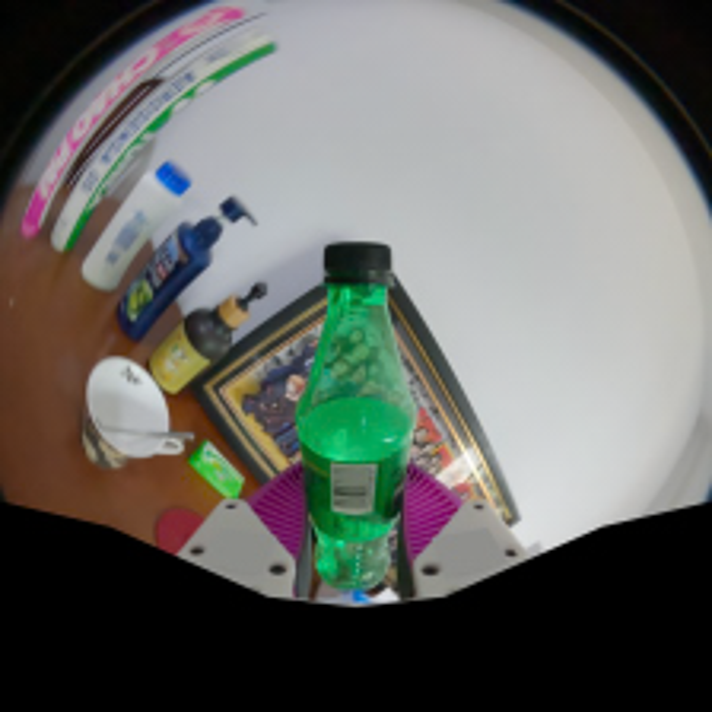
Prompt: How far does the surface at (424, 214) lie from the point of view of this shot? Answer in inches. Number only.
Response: 16.4

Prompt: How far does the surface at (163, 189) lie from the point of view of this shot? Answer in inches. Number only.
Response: 8.9

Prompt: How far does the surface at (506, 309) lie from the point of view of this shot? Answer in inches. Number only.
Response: 17.2

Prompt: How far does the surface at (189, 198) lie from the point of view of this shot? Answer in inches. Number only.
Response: 16.3

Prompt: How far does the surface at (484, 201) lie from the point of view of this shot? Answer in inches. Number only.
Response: 16.0

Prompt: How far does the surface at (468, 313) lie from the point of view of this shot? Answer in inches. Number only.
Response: 17.4

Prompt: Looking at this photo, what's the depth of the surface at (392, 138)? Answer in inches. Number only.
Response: 15.3

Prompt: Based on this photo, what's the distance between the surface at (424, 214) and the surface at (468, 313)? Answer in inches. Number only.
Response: 7.2

